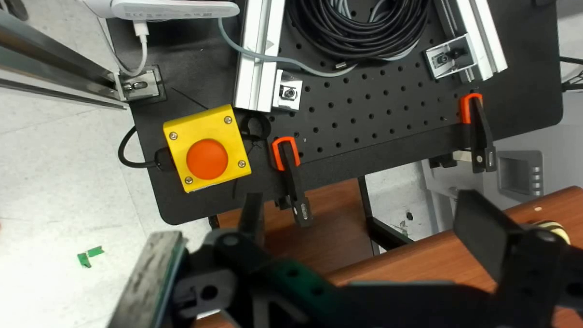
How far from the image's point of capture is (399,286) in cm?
9.5

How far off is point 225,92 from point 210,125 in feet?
0.192

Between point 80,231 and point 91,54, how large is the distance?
52.5 centimetres

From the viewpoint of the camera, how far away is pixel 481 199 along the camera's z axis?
5.60 inches

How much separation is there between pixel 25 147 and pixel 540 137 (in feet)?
4.447

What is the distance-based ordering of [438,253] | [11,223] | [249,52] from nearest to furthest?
[249,52]
[438,253]
[11,223]

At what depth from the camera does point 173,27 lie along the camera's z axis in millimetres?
410

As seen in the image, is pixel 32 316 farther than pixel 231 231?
Yes

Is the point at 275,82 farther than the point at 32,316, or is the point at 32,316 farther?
the point at 32,316

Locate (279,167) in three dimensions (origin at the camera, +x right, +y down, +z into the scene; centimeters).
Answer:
(-1.4, 0.5, 44.0)

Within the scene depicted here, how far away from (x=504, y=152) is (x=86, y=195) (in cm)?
119.3

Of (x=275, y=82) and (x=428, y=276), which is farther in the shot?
(x=428, y=276)

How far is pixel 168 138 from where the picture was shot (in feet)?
1.274

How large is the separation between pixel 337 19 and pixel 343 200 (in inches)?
28.93

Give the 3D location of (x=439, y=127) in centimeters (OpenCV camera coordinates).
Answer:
(20.5, -5.1, 48.6)

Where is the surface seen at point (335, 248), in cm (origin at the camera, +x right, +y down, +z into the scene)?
(13.5, 26.0, 108.6)

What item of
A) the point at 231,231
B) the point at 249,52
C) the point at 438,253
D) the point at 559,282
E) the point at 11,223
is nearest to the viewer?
the point at 559,282

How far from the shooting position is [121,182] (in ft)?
3.582

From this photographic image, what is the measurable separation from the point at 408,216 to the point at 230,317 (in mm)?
1348

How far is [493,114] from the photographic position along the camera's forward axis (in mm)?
514

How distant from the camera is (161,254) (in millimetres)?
105

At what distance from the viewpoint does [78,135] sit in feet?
3.448

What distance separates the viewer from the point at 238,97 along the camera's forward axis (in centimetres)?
40.9
